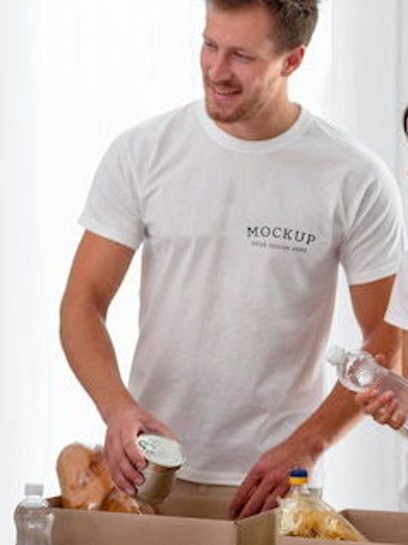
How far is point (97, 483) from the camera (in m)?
4.564
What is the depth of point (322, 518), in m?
4.358
